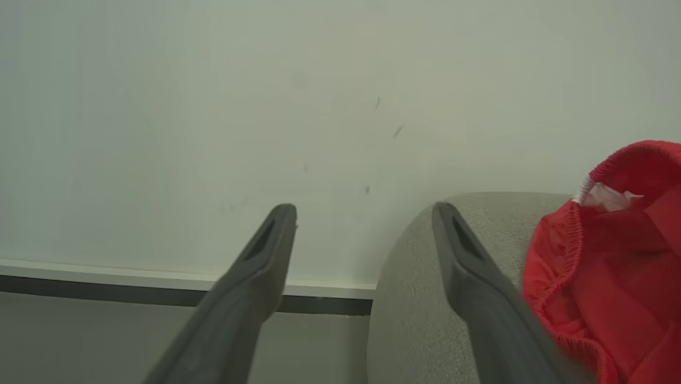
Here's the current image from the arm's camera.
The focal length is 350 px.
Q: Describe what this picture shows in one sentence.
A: A robot gripper's two dark fingers are seen in front of a pale wall, with a piece of red fabric lying on a rounded grey upholstered surface.
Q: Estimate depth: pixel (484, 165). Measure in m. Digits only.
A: 0.467
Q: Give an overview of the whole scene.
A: A plain, pale wall with a few small dark marks fills most of the background, with a light ledge and a dark strip running along its lower part. At the lower right, a crumpled red cloth item with a white tag rests on a rounded grey padded surface. Two dark gripper fingers reach up from the bottom of the view.
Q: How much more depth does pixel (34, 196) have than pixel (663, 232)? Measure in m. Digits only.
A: 0.362
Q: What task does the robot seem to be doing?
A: Possibly picking up clothing
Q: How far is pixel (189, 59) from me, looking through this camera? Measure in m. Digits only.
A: 0.426
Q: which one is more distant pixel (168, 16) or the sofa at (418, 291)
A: pixel (168, 16)
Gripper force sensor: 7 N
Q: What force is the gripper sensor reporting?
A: The gripper force sensor reads 7 N.
